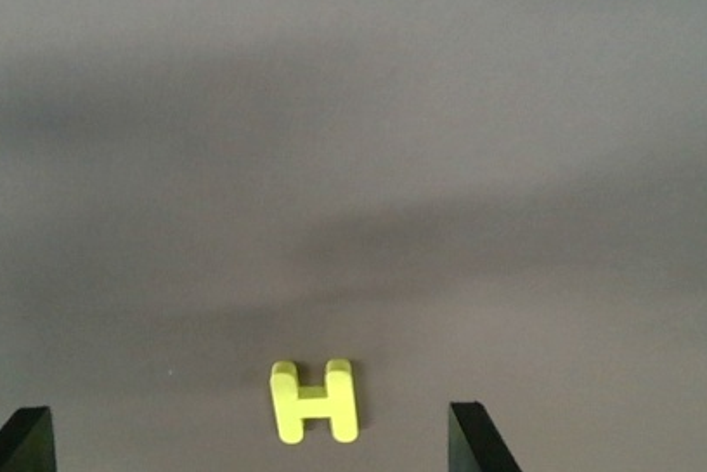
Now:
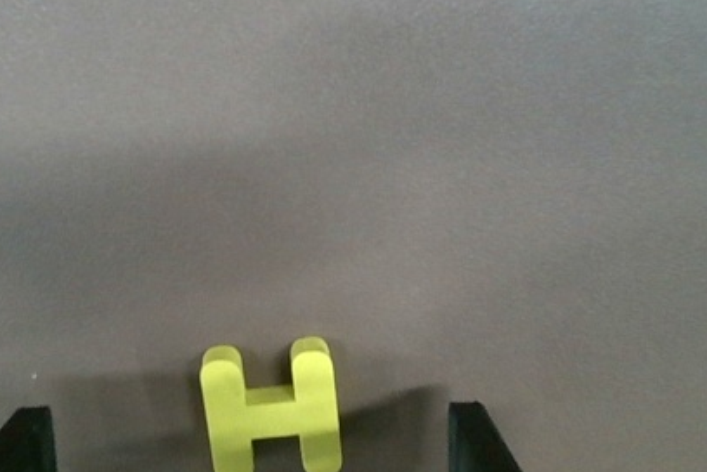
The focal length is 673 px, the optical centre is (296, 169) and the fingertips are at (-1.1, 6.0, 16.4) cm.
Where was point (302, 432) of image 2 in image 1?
[333, 416]
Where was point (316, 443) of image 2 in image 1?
[343, 423]
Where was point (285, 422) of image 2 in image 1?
[321, 408]
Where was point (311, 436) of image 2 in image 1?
[339, 419]
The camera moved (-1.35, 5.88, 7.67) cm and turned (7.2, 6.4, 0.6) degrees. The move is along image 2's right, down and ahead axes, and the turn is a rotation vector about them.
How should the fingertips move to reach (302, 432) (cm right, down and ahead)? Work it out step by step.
Same point in image 1: (333, 416)
Lens distortion: small
With the camera's turn undone = (333, 416) rotated by (-7.2, -6.4, -0.6) degrees = (261, 517)
Disparity in y = 517 - 432 = 85 px
Pixels from centre = 517 - 169 = 348 px
Depth = (focal length * move down - pixels from centre * move ahead) / disparity = (673 * 5.88 - 348 * 7.67) / 85 = (3957.24 - 2669.16) / 85 = 1288.08 / 85 = 15.2 cm
Right of the camera = (x - centre x) * depth / focal length = (302 - 296) * 15.2 / 673 = 0.1 cm
Down from the camera = (y - centre y) * depth / focal length = (432 - 169) * 15.2 / 673 = 5.9 cm
From the fingertips = (right, down, depth) - fingertips = (0.1, 5.9, 15.2) - (-1.1, 6.0, 16.4) = (1.2, -0.1, -1.2) cm
Would closing now pinch that exact spot? yes
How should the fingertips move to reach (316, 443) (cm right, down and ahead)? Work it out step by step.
Same point in image 1: (343, 423)
Lens distortion: small
With the camera's turn undone = (343, 423) rotated by (-7.2, -6.4, -0.6) degrees = (271, 524)
Disparity in y = 524 - 443 = 81 px
Pixels from centre = 524 - 169 = 355 px
Depth = (focal length * move down - pixels from centre * move ahead) / disparity = (673 * 5.88 - 355 * 7.67) / 81 = (3957.24 - 2722.85) / 81 = 1234.39 / 81 = 15.2 cm
Right of the camera = (x - centre x) * depth / focal length = (316 - 296) * 15.2 / 673 = 0.5 cm
Down from the camera = (y - centre y) * depth / focal length = (443 - 169) * 15.2 / 673 = 6.2 cm
From the fingertips = (right, down, depth) - fingertips = (0.5, 6.2, 15.2) - (-1.1, 6.0, 16.4) = (1.6, 0.2, -1.2) cm
Would closing now pinch that exact spot? yes
